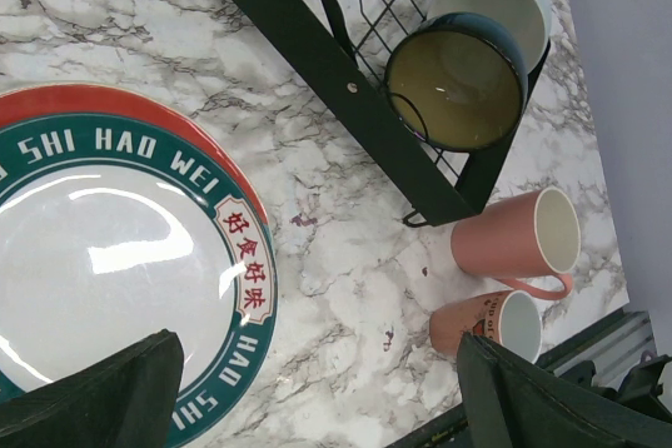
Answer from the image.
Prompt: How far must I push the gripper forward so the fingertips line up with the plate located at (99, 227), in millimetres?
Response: Roughly 131 mm.

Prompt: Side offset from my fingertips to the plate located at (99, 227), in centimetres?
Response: 13.7 cm to the left to line up with the plate located at (99, 227).

